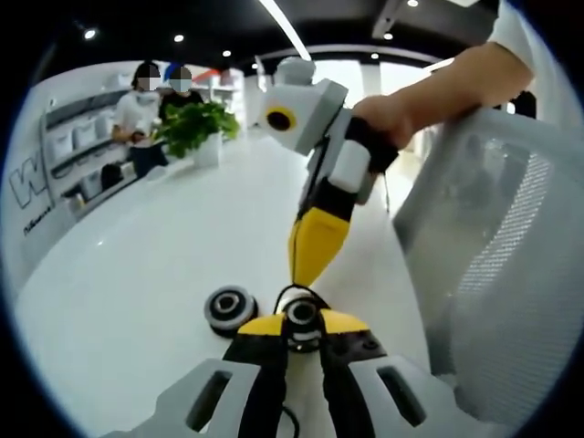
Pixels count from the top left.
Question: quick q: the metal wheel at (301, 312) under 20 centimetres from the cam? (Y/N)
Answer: Y

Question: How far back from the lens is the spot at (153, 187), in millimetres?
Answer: 593 millimetres

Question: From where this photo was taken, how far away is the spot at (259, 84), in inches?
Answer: 62.0 inches

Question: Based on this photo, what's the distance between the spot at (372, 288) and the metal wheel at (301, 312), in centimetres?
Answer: 7.2 centimetres

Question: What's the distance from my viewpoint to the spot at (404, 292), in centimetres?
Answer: 14.8 centimetres

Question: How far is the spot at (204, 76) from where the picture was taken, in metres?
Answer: 2.517 metres

